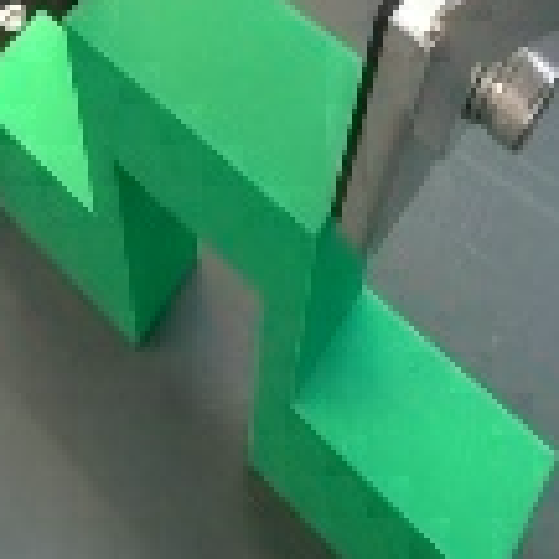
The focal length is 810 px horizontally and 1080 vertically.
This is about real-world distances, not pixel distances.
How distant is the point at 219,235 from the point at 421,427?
0.058m

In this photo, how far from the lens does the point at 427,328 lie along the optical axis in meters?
0.249

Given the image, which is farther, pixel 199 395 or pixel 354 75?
pixel 199 395

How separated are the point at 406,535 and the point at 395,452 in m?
0.013

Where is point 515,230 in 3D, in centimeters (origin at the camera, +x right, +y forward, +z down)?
(7.1, 26.4, -1.2)

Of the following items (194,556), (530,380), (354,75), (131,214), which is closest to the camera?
(354,75)

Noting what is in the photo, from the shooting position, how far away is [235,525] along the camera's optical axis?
0.222 meters

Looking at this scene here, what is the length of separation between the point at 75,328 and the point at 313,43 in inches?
4.58

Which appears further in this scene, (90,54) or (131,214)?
(131,214)

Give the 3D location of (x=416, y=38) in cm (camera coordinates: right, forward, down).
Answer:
(1.8, 11.1, -2.4)

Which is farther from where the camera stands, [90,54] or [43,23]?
[43,23]

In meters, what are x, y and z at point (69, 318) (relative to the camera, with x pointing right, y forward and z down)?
(-0.063, 0.240, 0.009)

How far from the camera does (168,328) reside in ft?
0.792

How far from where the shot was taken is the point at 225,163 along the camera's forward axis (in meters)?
0.146

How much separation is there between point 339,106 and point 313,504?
0.301 feet

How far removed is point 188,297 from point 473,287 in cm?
8.5

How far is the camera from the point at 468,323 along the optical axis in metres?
0.250

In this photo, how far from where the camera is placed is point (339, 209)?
5.60 inches

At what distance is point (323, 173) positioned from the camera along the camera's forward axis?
145mm

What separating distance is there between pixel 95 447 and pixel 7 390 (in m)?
0.030

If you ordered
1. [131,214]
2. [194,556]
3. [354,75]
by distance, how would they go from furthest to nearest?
[194,556], [131,214], [354,75]

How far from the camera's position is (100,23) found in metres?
0.155

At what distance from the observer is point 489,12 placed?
10.6 cm
